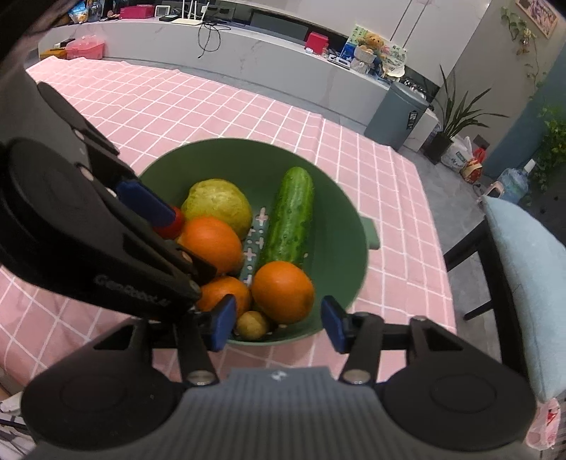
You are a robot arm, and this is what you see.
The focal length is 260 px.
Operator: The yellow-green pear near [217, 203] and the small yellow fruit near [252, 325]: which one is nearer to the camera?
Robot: The small yellow fruit
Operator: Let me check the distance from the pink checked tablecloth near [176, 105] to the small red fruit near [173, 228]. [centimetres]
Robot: 31.2 centimetres
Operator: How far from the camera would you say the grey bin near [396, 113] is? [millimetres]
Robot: 1283 millimetres
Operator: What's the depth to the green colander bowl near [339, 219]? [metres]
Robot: 0.250 metres
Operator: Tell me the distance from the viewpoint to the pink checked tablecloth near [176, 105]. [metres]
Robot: 0.404 metres
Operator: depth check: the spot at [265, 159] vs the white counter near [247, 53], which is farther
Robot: The white counter near [247, 53]
